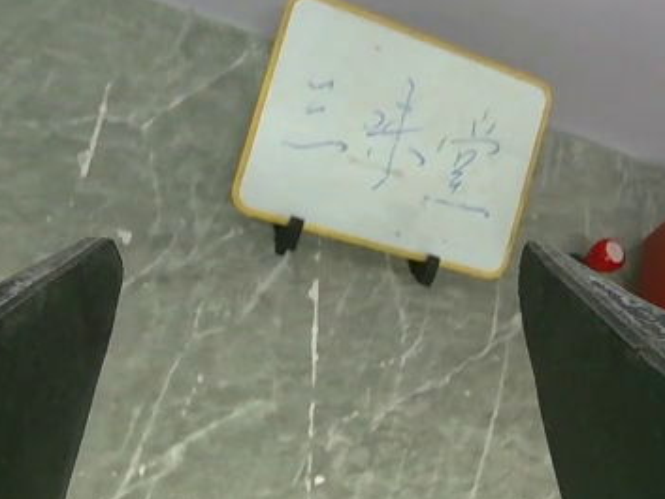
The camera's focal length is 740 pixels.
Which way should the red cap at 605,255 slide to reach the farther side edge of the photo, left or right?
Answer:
Left
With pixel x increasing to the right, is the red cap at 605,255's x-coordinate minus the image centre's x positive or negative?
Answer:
Positive
